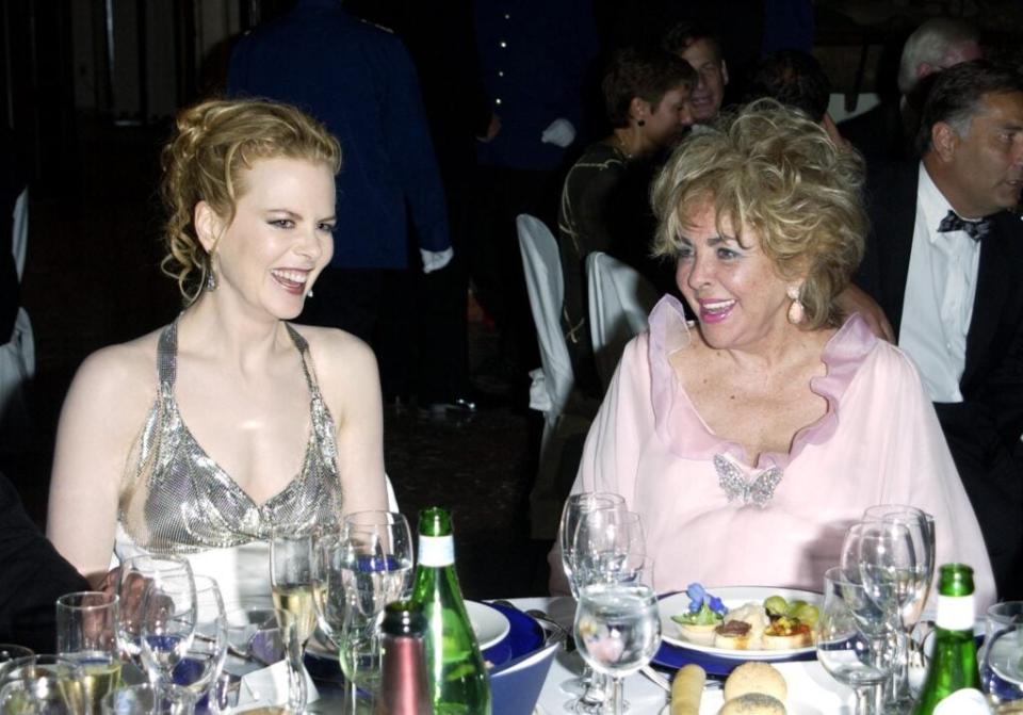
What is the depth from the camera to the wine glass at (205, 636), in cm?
194.6
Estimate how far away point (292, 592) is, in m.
2.053
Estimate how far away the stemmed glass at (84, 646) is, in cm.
200.9
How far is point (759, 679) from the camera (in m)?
2.061
